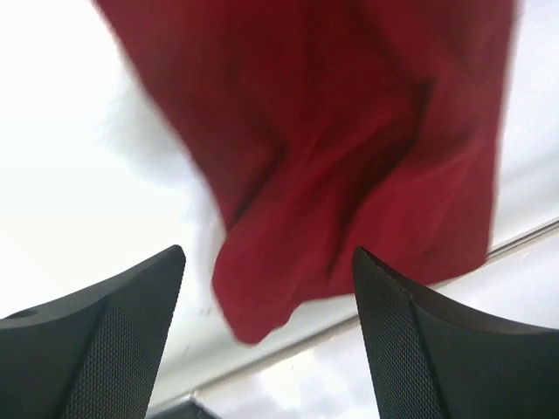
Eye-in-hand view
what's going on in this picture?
a crumpled reddish-pink cloth lies on a white surface, with two dark gripper fingers reaching in from the bottom.
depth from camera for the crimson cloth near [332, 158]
7.6 inches
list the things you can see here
reddish-pink cloth, white surface, two dark gripper fingers
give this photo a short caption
gripper over a crumpled reddish-pink cloth
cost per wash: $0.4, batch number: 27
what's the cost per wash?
$0.4
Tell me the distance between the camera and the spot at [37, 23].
5.4 inches
